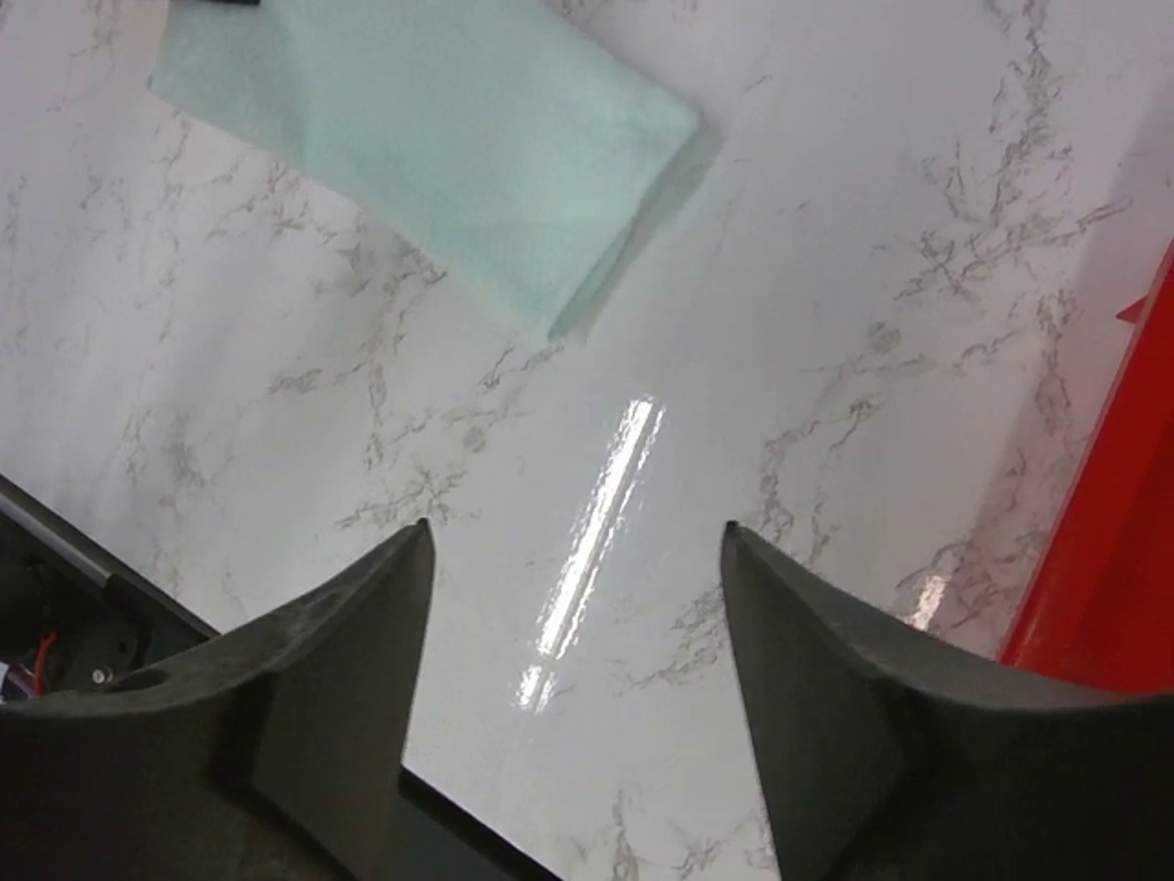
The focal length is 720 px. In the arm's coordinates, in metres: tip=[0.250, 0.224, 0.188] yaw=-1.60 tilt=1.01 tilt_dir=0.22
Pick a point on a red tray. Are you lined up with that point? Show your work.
Red tray: pixel (1094, 624)
Spot straight below the gripper: (724, 528)
Offset right in the picture ~ 0.134 m
Offset up in the picture ~ -0.035 m
Picture right, in the arm's axes = (cos(yaw), sin(yaw)) = (cos(-1.60), sin(-1.60)) = (-0.029, -1.000)
Picture up, in the arm's axes = (-sin(yaw), cos(yaw)) = (1.000, -0.029)
Move = offset right * picture right + offset up * picture up = 0.134 * (-0.029, -1.000) + (-0.035) * (1.000, -0.029) = (-0.039, -0.133) m
Target = tip + move = (0.250, 0.224) + (-0.039, -0.133) = (0.211, 0.091) m
Distance to move = sqrt((-0.039)**2 + (-0.133)**2) = 0.139 m
Lined up (within 0.02 m)? 0.139 >= 0.02, so no
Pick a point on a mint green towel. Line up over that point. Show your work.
Mint green towel: pixel (474, 120)
Spot straight below the gripper: (724, 528)
Offset right in the picture ~ -0.112 m
Offset up in the picture ~ 0.196 m
Picture right, in the arm's axes = (cos(yaw), sin(yaw)) = (cos(-1.60), sin(-1.60)) = (-0.029, -1.000)
Picture up, in the arm's axes = (-sin(yaw), cos(yaw)) = (1.000, -0.029)
Move = offset right * picture right + offset up * picture up = -0.112 * (-0.029, -1.000) + 0.196 * (1.000, -0.029) = (0.199, 0.106) m
Target = tip + move = (0.250, 0.224) + (0.199, 0.106) = (0.449, 0.330) m
Distance to move = sqrt(0.199**2 + 0.106**2) = 0.225 m
Lined up before the move (within 0.02 m)? 0.225 >= 0.02, so no
